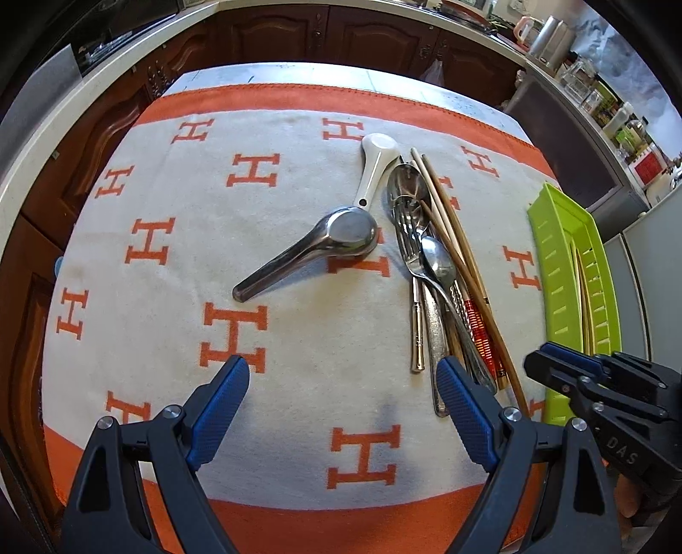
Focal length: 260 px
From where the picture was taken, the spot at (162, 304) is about 6.4 inches away.
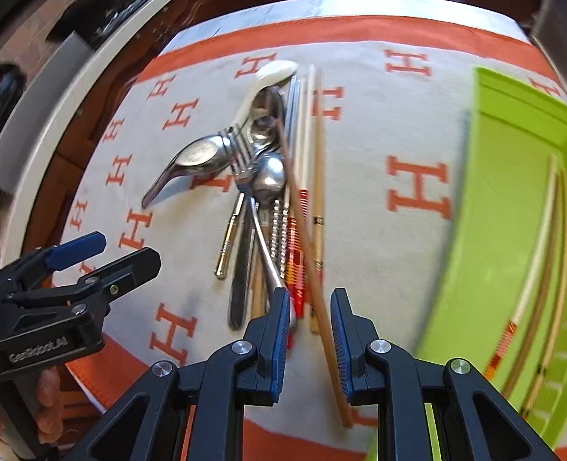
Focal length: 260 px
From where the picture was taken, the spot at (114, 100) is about 17.7 inches away.
